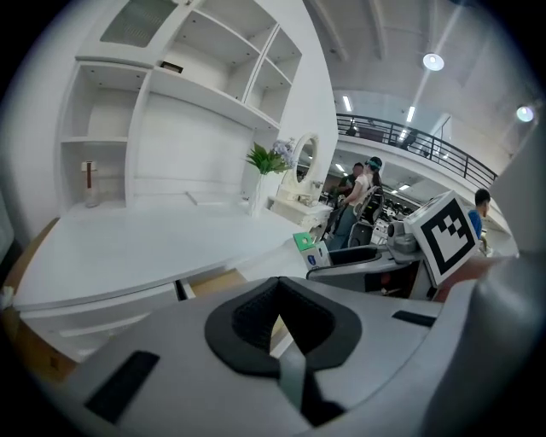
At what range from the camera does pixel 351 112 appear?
3076 mm

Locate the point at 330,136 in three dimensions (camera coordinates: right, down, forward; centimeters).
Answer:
(91.1, -132.0, 182.5)

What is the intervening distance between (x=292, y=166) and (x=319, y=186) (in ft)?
4.974

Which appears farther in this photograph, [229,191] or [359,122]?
[359,122]

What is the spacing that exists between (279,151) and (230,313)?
556 mm

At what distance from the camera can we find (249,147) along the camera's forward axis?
853 millimetres

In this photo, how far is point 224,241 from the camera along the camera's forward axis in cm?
37.3

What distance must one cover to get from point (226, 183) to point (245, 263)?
597mm

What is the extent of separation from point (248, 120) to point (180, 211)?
24.73 inches

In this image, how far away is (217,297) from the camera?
0.237ft

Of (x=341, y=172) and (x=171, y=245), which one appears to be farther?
(x=341, y=172)

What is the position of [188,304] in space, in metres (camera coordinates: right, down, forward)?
(-0.053, 0.053, 0.061)

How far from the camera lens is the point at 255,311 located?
0.073 meters

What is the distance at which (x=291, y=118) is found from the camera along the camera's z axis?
3.399 feet

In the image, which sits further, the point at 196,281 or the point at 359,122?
the point at 359,122

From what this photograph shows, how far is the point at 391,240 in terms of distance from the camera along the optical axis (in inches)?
5.42

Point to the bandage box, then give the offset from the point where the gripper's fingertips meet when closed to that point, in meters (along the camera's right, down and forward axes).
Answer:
(311, 251), offset (0.039, -0.010, 0.047)

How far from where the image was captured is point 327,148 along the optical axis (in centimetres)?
188.9
